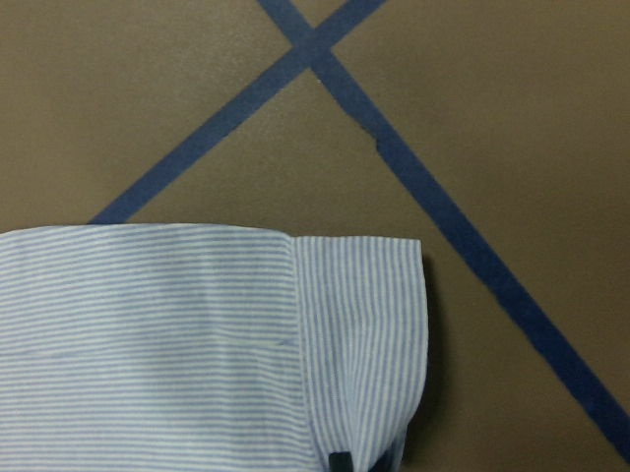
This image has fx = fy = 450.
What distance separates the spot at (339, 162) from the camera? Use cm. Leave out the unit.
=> 17.3
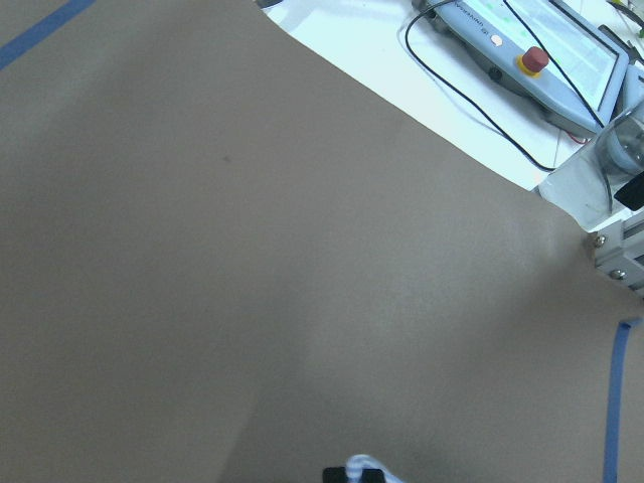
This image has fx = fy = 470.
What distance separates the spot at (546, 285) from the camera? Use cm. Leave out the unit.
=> 31.0
